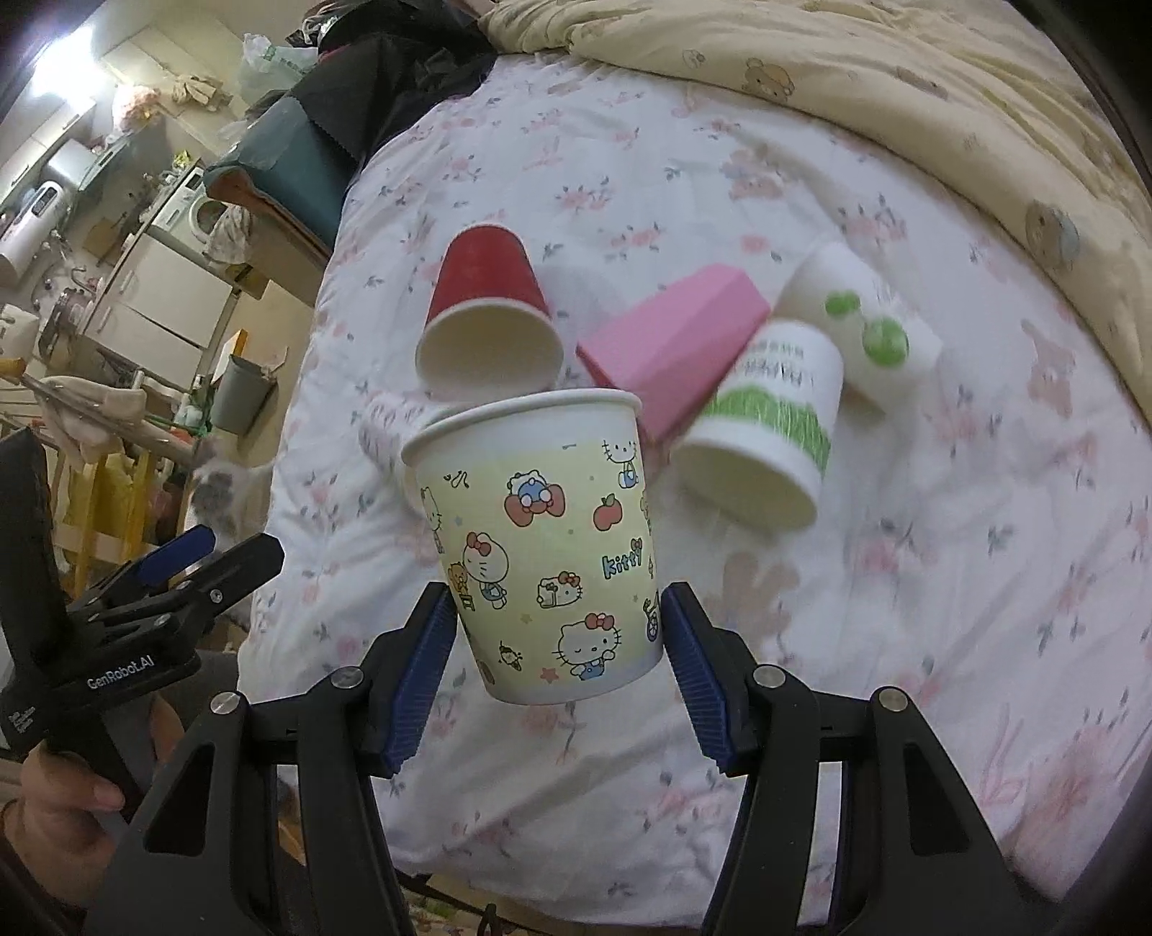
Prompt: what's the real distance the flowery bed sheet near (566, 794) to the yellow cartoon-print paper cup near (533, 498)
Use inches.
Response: 7.1

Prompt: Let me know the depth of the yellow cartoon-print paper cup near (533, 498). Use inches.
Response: 3.7

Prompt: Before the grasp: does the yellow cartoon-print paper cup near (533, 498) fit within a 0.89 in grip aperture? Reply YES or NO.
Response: NO

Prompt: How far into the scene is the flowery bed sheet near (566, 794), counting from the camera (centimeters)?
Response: 18.4

